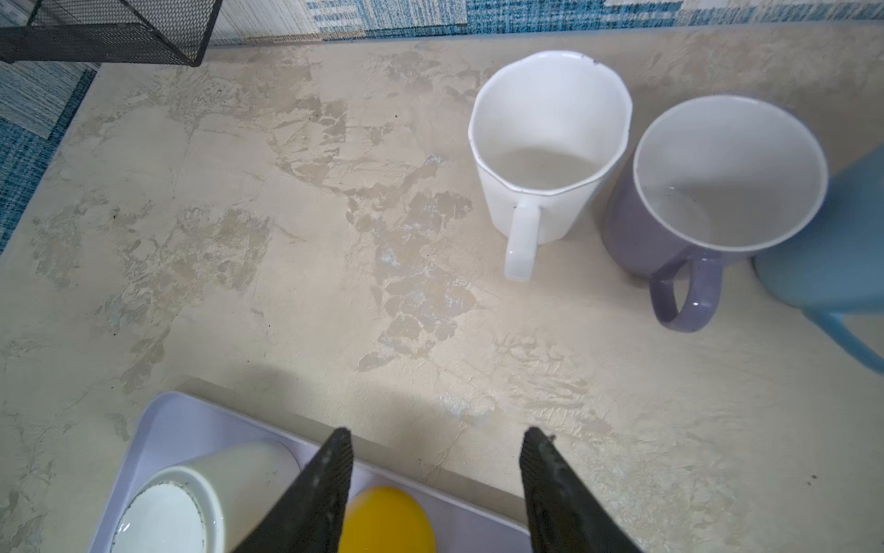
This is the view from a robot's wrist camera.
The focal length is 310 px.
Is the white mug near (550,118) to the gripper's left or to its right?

The white mug near (550,118)? right.

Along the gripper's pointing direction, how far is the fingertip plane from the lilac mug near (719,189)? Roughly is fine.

That'd be 16 cm.

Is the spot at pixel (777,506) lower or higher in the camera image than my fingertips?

In the camera image, the spot at pixel (777,506) appears lower than the fingertips.

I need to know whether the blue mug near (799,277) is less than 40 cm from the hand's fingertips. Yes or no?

yes

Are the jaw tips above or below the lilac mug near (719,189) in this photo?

In the photo, the jaw tips are below the lilac mug near (719,189).

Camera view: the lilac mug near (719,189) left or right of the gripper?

Right.

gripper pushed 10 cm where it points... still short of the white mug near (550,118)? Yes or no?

yes

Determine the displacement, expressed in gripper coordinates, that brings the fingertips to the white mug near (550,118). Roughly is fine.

Go 8 cm right, 8 cm up and 17 cm forward.

